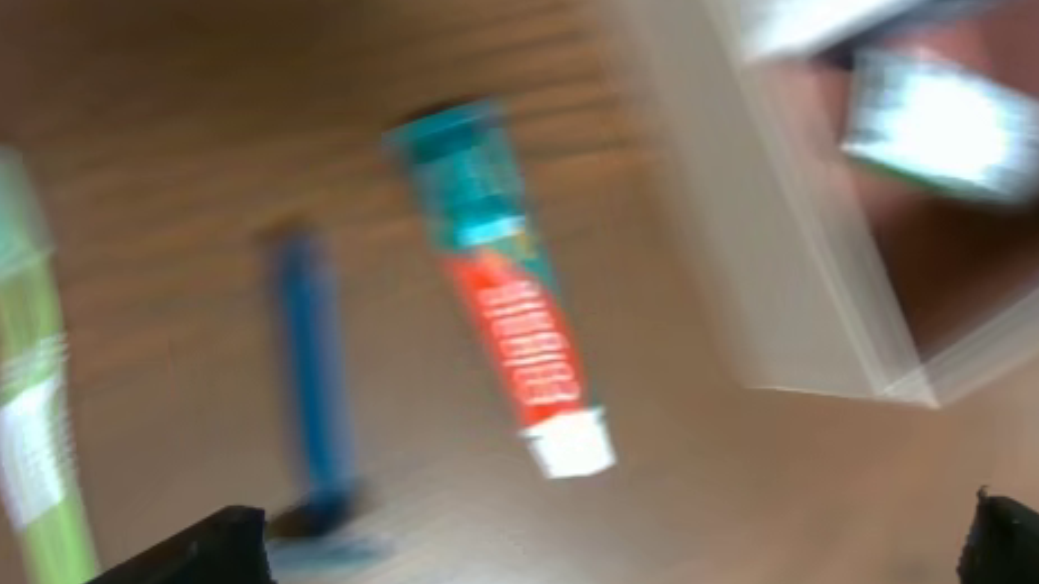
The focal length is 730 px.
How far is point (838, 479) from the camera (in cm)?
32.5
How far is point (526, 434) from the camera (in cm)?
27.9
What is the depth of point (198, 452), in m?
0.241
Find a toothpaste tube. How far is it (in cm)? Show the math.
Pixel: (454, 149)
Edge pixels: (437, 110), (571, 474)
Span in the image = √((571 − 437)² + (474 − 110)²) = 388 px
Actual span ≈ 14.6 cm
Depth = focal length × actual span ÷ span in the image = 730 × 14.6 ÷ 388 = 27.5 cm
